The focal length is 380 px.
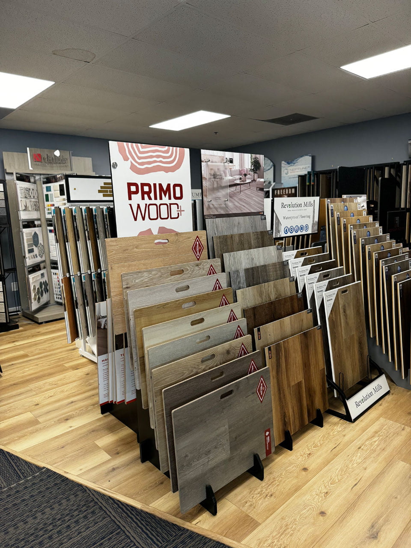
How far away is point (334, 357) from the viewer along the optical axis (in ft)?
7.35

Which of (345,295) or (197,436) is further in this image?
(345,295)

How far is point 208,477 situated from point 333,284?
4.50ft

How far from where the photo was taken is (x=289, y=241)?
11.6 feet

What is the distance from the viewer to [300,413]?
2.01 meters

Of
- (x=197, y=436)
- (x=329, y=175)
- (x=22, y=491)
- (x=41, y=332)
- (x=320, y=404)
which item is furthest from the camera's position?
(x=329, y=175)

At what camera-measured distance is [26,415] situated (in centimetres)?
252

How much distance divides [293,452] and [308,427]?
0.25m

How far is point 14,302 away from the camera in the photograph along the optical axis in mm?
5617

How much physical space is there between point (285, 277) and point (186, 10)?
5.94ft

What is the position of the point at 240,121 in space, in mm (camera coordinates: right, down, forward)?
(526, -2302, 5660)

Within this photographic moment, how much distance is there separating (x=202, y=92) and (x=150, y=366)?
11.6ft

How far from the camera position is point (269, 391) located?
1.78m

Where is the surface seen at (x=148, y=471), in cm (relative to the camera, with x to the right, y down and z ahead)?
(-29, 100, 189)

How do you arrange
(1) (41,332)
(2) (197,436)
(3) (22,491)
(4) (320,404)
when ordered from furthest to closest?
(1) (41,332)
(4) (320,404)
(3) (22,491)
(2) (197,436)

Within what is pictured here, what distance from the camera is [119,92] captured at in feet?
13.1

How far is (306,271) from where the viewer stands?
2381 mm

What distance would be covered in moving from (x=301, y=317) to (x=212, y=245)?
658 millimetres

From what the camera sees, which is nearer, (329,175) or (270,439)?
(270,439)

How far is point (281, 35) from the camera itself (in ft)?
9.19

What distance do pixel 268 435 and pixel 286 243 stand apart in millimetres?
1998

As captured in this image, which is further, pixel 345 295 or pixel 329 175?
pixel 329 175

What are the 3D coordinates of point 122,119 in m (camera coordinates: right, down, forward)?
(-1.15, -2.14, 5.20)
